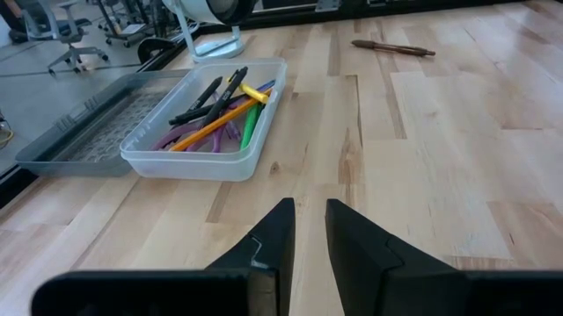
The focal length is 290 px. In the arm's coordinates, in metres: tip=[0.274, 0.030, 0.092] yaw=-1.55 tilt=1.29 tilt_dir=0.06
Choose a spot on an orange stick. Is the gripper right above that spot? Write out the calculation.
Orange stick: at (211, 129)
Going straight down, the gripper lands: below the image
Gap right in the image ≈ -0.095 m
Gap up in the image ≈ 0.184 m
Image right, in the arm's axes = (cos(yaw), sin(yaw)) = (cos(-1.55), sin(-1.55)) = (0.021, -1.000)
Image up, in the arm's axes = (-sin(yaw), cos(yaw)) = (1.000, 0.021)
Move = gap right * image right + gap up * image up = -0.095 * (0.021, -1.000) + 0.184 * (1.000, 0.021) = (0.182, 0.099) m
Goal = tip + move = (0.274, 0.030) + (0.182, 0.099) = (0.456, 0.129) m
Distance to move = sqrt(0.182^2 + 0.099^2) = 0.207 m
Lined up (within 0.02 m)? 0.207 >= 0.02, so no
